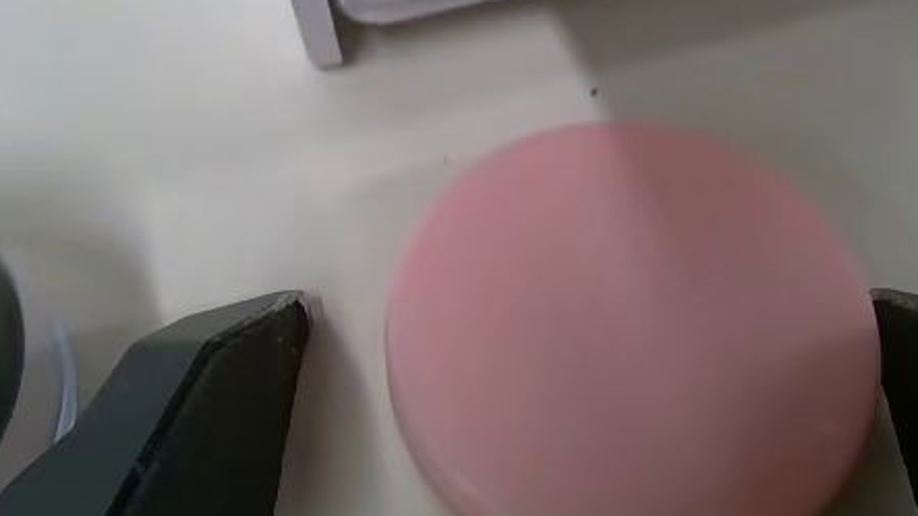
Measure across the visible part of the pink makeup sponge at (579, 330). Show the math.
True size ≈ 5.0 cm
Edge pixels: (410, 246), (853, 468)
Size in the image = √((853 − 410)² + (468 − 246)²) = 496 px
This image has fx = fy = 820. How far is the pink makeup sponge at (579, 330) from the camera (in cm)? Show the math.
Depth = focal length × true size / size in the image = 820 × 5.0 / 496 = 8.3 cm
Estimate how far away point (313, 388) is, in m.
0.101
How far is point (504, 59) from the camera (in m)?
0.127
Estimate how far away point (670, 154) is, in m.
0.096
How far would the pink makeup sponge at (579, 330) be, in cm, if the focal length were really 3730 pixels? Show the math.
Depth = focal length × true size / size in the image = 3730 × 5.0 / 496 = 37.6 cm
